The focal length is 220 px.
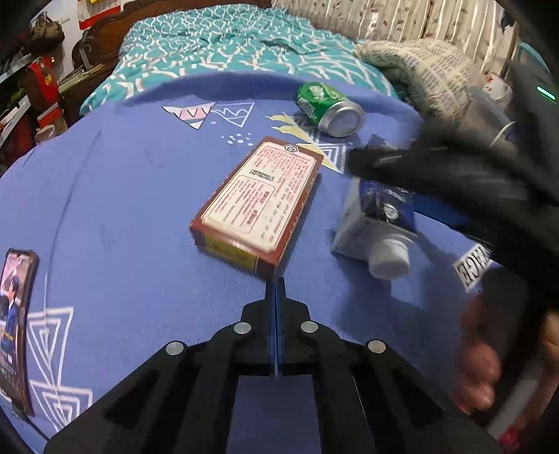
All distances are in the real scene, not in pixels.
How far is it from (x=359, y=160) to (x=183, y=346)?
0.104 meters

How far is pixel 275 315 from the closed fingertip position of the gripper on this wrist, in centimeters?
3.6

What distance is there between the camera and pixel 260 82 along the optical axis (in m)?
0.283

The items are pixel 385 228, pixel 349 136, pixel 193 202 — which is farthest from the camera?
pixel 349 136

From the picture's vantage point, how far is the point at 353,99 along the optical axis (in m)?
0.325

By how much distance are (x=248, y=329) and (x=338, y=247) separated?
0.094 metres

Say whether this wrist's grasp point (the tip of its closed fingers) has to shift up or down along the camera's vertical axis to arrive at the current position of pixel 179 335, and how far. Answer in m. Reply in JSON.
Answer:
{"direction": "down", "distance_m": 0.026}

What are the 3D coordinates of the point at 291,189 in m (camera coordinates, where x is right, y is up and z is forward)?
(0.012, 0.032, 0.151)

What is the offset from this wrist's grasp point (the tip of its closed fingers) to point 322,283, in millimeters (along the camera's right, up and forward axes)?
(32, 2, 10)

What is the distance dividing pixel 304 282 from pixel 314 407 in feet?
0.276

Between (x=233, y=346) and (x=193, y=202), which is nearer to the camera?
(x=233, y=346)

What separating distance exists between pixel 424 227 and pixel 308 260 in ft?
0.466

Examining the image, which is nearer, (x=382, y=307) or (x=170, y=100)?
(x=382, y=307)

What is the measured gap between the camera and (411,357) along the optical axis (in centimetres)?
11.6

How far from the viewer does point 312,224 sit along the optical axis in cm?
16.7

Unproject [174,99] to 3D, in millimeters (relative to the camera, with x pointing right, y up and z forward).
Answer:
(-167, 226, 275)

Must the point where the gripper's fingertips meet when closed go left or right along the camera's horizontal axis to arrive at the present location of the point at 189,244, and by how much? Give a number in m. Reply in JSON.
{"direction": "left", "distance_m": 0.060}

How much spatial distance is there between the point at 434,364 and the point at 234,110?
0.373m

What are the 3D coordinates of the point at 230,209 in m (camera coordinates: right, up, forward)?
(-0.028, 0.016, 0.132)

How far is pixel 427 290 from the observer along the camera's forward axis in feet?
0.483

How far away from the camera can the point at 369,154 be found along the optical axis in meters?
0.081

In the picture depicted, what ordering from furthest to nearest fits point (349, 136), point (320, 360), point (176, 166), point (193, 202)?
1. point (349, 136)
2. point (176, 166)
3. point (193, 202)
4. point (320, 360)

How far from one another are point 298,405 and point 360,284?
0.093m

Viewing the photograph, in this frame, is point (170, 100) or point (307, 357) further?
point (170, 100)

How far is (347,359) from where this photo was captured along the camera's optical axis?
0.061 meters

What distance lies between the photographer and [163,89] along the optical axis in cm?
26.4

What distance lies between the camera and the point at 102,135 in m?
0.203
